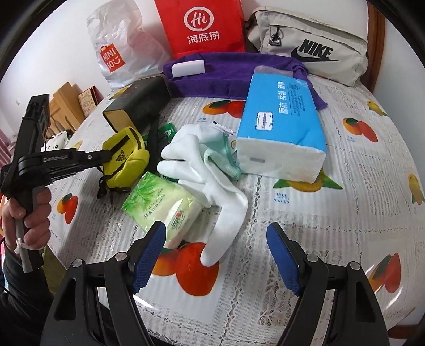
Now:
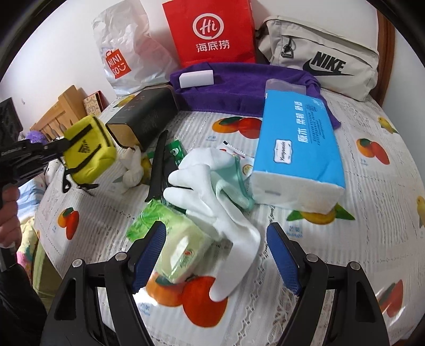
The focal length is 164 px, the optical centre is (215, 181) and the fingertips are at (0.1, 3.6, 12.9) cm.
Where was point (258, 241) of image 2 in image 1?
[246, 206]
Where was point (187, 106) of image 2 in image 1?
[179, 93]
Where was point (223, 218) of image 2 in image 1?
[211, 183]
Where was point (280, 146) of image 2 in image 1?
[261, 117]
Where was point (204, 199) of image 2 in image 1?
[193, 165]
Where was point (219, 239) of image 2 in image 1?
[208, 205]
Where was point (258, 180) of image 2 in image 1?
[243, 146]
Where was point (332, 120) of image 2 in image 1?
[317, 100]
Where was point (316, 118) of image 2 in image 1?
[298, 94]
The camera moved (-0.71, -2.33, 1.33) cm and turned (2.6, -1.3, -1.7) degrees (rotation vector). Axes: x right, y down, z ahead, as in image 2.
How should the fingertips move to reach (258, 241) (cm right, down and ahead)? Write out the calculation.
Match in image 1: (246, 206)
Lens distortion: too large to triangulate
Depth by eye ≈ 13.7 cm
Right of the camera ≈ 3.8 cm
Down from the camera ≈ 5.4 cm
From the fingertips = (right, down, depth) - fingertips = (3.8, 5.4, 13.7) - (0.1, 3.6, 12.9) = (3.7, 1.8, 0.8) cm
Between the fingers? no
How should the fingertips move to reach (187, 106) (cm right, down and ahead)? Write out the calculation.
Match in image 1: (179, 93)
Lens distortion: too large to triangulate
Depth by eye ≈ 29.2 cm
Right of the camera ≈ -5.6 cm
Down from the camera ≈ -14.5 cm
From the fingertips = (right, down, depth) - fingertips = (-5.6, -14.5, 29.2) - (0.1, 3.6, 12.9) = (-5.7, -18.1, 16.3) cm
Between the fingers? no
